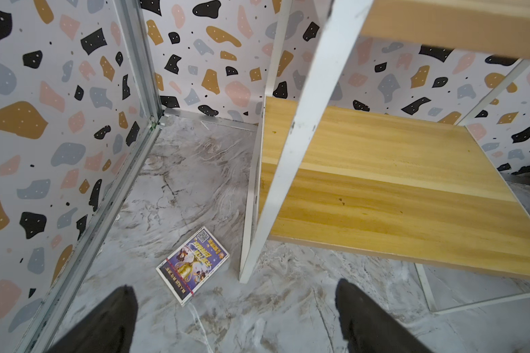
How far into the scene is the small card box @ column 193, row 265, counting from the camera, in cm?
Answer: Roughly 32.1 centimetres.
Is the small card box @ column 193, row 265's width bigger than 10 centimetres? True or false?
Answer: false
